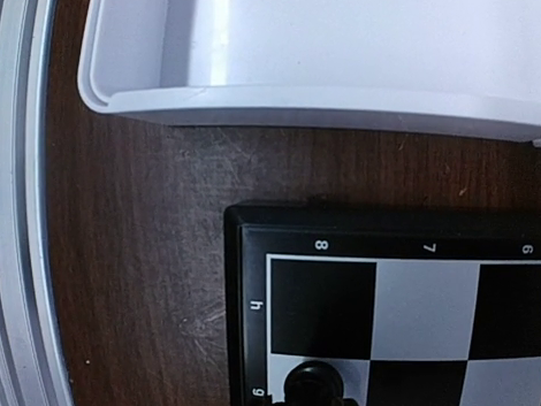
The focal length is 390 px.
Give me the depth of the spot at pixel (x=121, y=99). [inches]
3.8 inches.
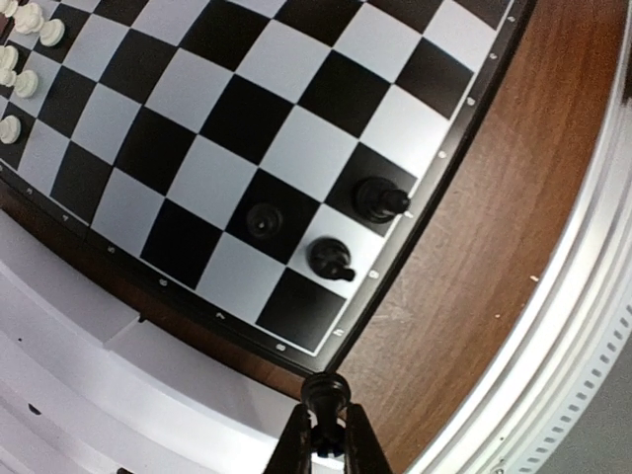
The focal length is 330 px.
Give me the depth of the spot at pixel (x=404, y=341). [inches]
6.8 inches.
